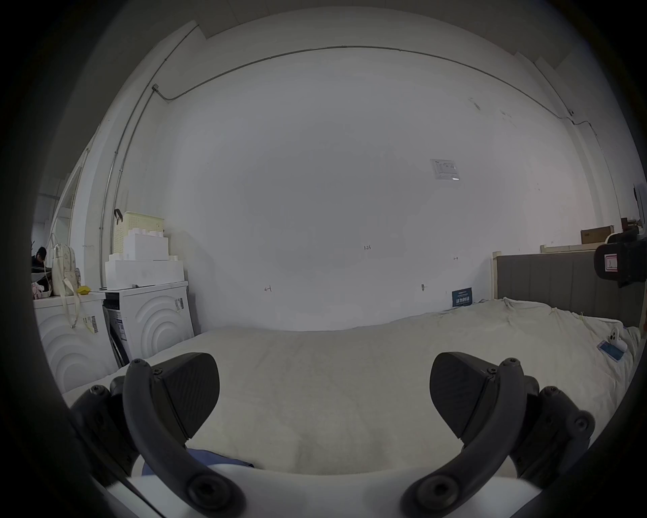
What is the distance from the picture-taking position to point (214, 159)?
1.23m

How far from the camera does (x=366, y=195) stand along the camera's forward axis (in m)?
1.14

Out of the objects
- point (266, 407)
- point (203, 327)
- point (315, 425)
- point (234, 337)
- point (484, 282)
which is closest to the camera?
point (315, 425)

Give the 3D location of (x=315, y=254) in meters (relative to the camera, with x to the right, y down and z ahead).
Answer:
(-0.050, -0.032, 1.161)

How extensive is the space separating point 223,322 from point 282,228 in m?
0.80

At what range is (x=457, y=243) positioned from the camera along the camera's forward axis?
1091mm

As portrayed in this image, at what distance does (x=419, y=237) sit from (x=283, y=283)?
0.91 metres

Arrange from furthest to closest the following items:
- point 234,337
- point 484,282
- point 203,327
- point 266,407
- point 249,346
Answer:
1. point 203,327
2. point 484,282
3. point 234,337
4. point 249,346
5. point 266,407

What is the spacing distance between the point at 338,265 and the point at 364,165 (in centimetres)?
68.3

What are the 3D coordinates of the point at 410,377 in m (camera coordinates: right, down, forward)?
(0.270, 0.367, 0.484)

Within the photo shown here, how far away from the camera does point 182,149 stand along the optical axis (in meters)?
1.27

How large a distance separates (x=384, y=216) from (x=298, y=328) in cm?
89.0

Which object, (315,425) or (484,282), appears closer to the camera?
(315,425)

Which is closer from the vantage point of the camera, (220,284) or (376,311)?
(376,311)

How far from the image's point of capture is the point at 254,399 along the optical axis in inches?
17.14

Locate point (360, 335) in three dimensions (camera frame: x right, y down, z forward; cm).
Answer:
(18.6, 39.1, 92.8)

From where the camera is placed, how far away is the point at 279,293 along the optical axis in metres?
1.18

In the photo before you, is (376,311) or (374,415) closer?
(374,415)

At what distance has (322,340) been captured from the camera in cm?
91.7

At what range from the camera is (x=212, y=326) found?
1.21 metres

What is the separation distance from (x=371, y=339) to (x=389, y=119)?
1484 millimetres

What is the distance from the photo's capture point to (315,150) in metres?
1.17

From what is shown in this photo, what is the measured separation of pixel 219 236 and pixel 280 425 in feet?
4.00
